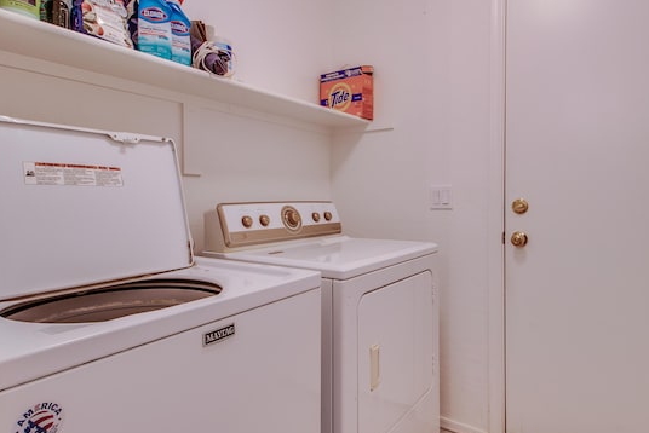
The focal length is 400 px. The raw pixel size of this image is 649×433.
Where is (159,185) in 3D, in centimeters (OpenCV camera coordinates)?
(-54, -10, 135)

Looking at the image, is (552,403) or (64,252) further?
(552,403)

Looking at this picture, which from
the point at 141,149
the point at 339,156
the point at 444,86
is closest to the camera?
the point at 141,149

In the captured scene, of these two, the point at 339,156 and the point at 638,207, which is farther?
the point at 339,156

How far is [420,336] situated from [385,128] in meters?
1.13

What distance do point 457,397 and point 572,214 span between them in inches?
40.9

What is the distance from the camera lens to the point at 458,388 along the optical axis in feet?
6.47

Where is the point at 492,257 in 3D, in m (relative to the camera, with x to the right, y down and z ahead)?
(0.79, 0.19, 1.86)

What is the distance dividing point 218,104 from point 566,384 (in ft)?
6.40

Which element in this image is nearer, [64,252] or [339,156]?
[64,252]

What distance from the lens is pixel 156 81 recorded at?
5.03 feet

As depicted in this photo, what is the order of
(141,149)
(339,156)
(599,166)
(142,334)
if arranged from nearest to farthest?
(142,334) < (141,149) < (599,166) < (339,156)

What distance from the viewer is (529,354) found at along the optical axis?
178 cm

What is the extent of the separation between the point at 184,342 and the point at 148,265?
1.78 feet

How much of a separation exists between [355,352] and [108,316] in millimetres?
704

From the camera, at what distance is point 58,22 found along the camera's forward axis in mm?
1168

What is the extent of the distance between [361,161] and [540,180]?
0.96 meters

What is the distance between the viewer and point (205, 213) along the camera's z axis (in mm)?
1738

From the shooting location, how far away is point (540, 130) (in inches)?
68.5

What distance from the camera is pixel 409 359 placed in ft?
5.10

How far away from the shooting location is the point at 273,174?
6.87ft

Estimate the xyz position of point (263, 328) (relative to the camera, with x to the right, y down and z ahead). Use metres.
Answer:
(-0.14, 0.26, 0.95)

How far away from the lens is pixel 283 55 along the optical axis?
214 cm
